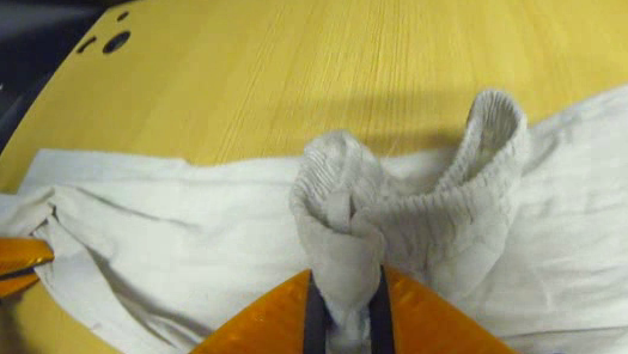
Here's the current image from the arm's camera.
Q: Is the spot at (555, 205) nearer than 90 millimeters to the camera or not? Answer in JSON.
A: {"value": false}
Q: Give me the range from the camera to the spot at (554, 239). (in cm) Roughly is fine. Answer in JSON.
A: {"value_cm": 17}
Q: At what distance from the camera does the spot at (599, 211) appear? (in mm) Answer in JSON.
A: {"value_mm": 161}
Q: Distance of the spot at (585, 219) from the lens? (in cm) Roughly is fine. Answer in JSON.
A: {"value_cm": 16}
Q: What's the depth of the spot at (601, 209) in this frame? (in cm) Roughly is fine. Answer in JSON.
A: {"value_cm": 16}
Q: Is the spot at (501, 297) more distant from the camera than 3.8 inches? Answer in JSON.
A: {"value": true}
